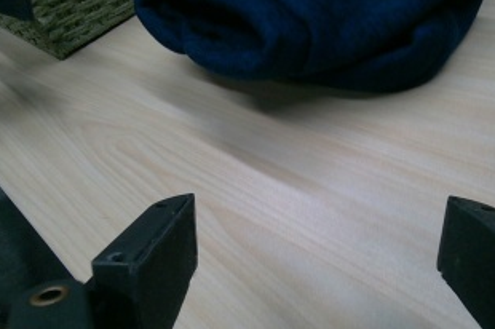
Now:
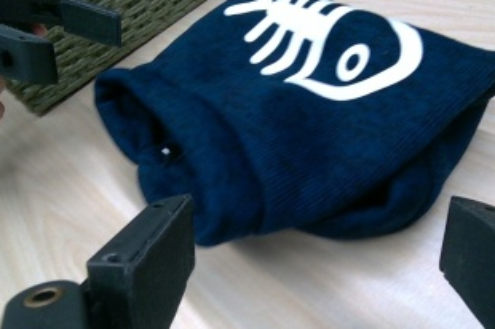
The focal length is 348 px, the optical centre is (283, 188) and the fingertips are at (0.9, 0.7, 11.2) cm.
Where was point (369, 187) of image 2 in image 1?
[396, 30]
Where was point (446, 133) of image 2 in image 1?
[455, 3]
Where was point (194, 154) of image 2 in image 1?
[244, 6]
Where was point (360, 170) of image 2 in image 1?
[388, 14]
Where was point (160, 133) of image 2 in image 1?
[199, 26]
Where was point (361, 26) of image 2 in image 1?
out of view
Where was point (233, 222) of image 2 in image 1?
[287, 45]
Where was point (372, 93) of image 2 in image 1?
out of view
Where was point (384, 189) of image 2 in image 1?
[408, 34]
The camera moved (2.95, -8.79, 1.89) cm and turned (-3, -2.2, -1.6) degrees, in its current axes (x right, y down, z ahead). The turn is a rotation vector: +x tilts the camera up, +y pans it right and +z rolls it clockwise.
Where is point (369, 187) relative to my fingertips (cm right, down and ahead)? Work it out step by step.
In image 1: (396, 30)
Lens distortion: small
Without the rotation = (396, 30) rotated by (3, 2.2, 1.6) degrees = (419, 9)
Disparity in y = 9 - 187 = -178 px
Pixels from centre = 9 - 188 = -179 px
Depth = (focal length · move down - pixels from centre · move ahead) / disparity = (348 · (-8.79) - (-179) · 1.89) / (-178) = (-3058.92 - (-338.31)) / (-178) = -2720.61 / (-178) = 15.3 cm
Right of the camera = (x - centre x) · depth / focal length = (369 - 283) · 15.3 / 348 = 3.8 cm
Down from the camera = (y - centre y) · depth / focal length = (187 - 188) · 15.3 / 348 = 0.0 cm
From the fingertips = (right, down, depth) - fingertips = (3.8, 0.0, 15.3) - (0.9, 0.7, 11.2) = (2.9, -0.7, 4.1) cm
Between the fingers? no
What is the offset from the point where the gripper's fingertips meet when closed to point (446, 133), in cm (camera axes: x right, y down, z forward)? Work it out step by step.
In image 1: (455, 3)
Lens distortion: small
Without the rotation = (455, 3) rotated by (3, 2.2, 1.6) degrees = (483, -20)
Disparity in y = -20 - 133 = -153 px
Pixels from centre = -20 - 188 = -208 px
Depth = (focal length · move down - pixels from centre · move ahead) / disparity = (348 · (-8.79) - (-208) · 1.89) / (-153) = (-3058.92 - (-393.12)) / (-153) = -2665.8 / (-153) = 17.4 cm
Right of the camera = (x - centre x) · depth / focal length = (446 - 283) · 17.4 / 348 = 8.2 cm
Down from the camera = (y - centre y) · depth / focal length = (133 - 188) · 17.4 / 348 = -2.7 cm
From the fingertips = (right, down, depth) - fingertips = (8.2, -2.7, 17.4) - (0.9, 0.7, 11.2) = (7.3, -3.4, 6.2) cm
Between the fingers? no
